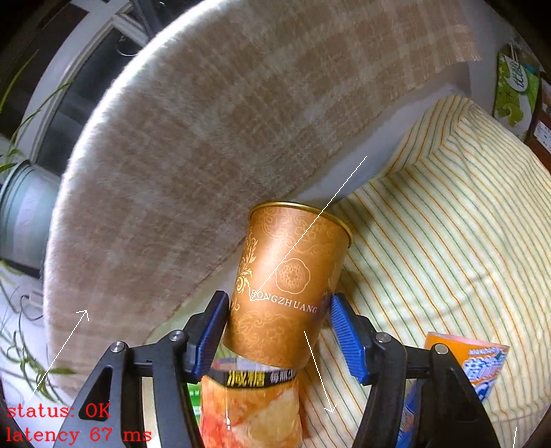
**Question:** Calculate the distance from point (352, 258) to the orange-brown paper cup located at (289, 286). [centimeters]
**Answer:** 5.7

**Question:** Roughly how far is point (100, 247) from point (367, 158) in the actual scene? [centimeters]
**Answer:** 19.9

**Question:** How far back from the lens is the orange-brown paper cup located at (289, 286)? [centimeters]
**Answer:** 10.7

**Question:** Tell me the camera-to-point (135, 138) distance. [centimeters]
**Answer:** 7.8

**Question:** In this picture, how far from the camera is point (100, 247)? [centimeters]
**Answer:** 10.4

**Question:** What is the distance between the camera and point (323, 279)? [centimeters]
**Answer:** 11.1

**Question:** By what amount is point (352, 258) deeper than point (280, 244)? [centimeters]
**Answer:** 2.6

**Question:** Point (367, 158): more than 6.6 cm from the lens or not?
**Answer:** yes

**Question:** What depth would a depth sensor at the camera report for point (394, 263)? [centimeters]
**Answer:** 12.2

